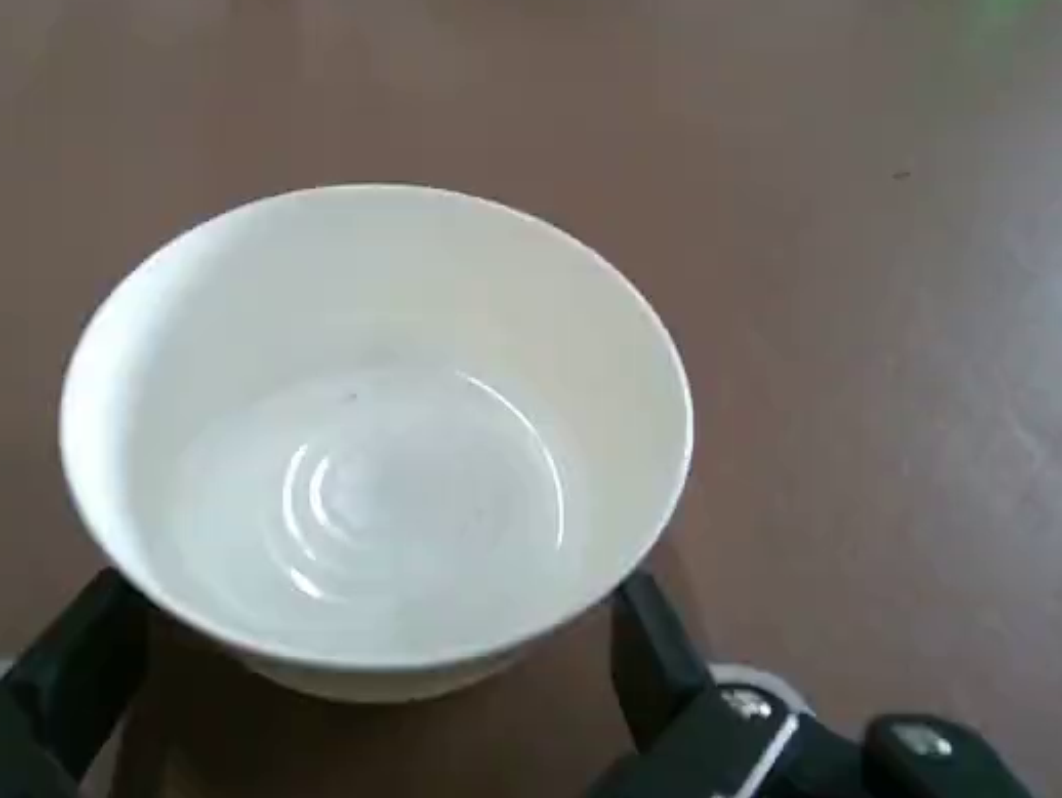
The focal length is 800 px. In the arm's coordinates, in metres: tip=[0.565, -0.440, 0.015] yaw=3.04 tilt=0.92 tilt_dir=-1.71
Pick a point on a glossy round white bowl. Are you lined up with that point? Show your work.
Glossy round white bowl: at (378, 435)
Spot straight below the gripper: (384, 606)
Error right in the picture ≈ -0.003 m
Error up in the picture ≈ 0.042 m
Picture right, in the arm's axes = (cos(yaw), sin(yaw)) = (cos(3.04), sin(3.04)) = (-0.995, 0.101)
Picture up, in the arm's axes = (-sin(yaw), cos(yaw)) = (-0.101, -0.995)
Move = error right × picture right + error up × picture up = -0.003 × (-0.995, 0.101) + 0.042 × (-0.101, -0.995) = (-0.001, -0.042) m
Goal = tip + move = (0.565, -0.440) + (-0.001, -0.042) = (0.564, -0.482) m
Distance to move = √((-0.001)² + (-0.042)²) = 0.042 m
Lined up (within 0.02 m)? 0.042 ≥ 0.02, so no
